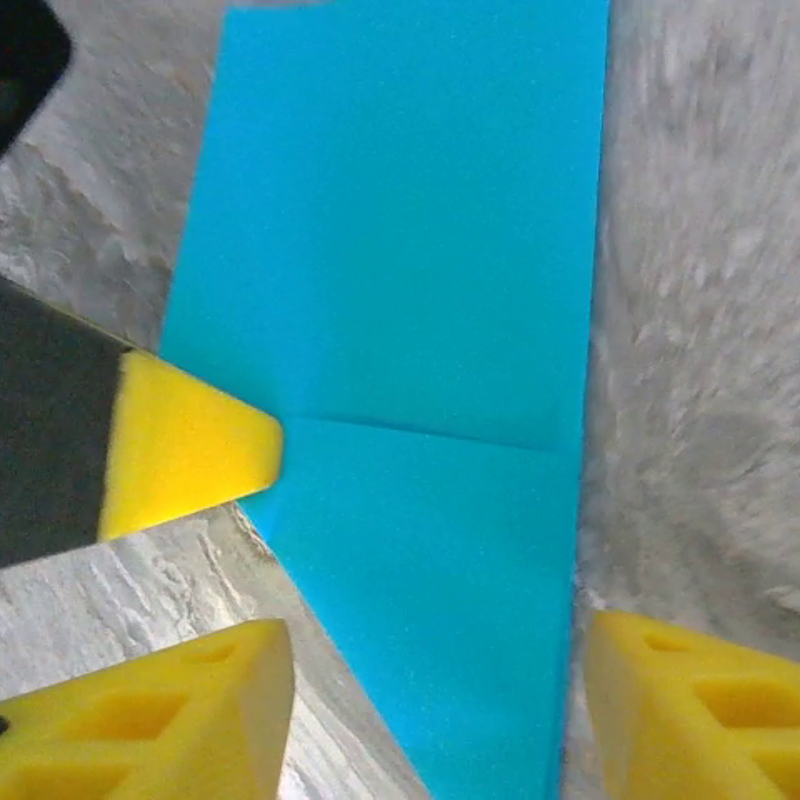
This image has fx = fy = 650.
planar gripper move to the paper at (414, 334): left 0.5cm and up 2.6cm
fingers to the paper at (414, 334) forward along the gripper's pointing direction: 6.0cm
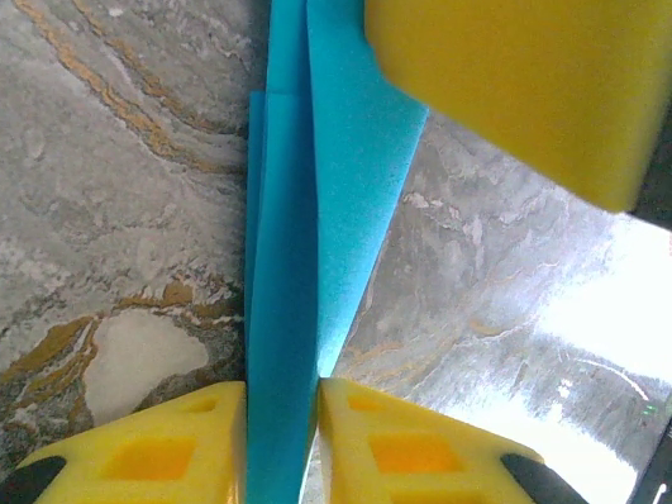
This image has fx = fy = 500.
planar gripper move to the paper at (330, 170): right 0.9cm and up 4.2cm
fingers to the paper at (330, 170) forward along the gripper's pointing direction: 1.5cm
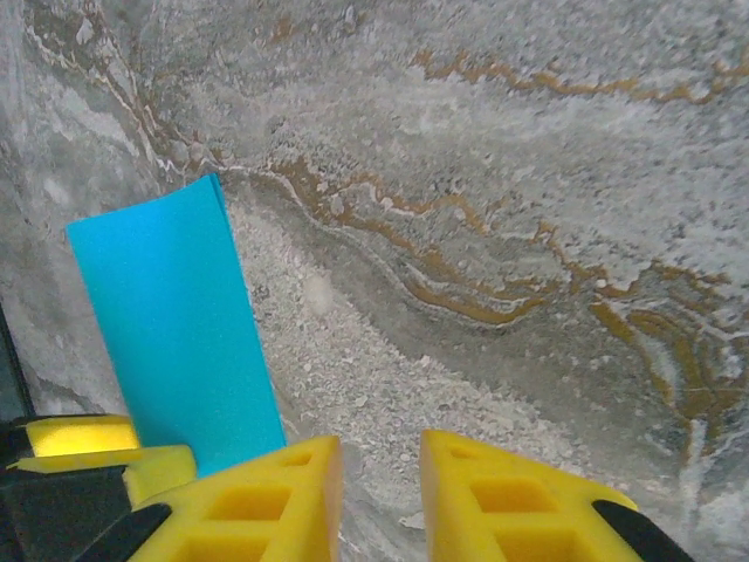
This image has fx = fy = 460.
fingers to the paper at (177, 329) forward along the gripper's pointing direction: 9.6cm
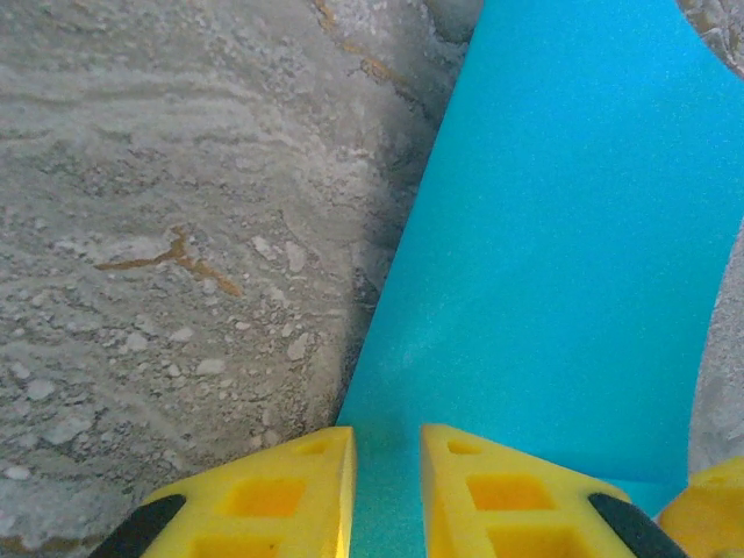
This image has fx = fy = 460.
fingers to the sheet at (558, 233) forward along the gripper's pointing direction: 3.1cm
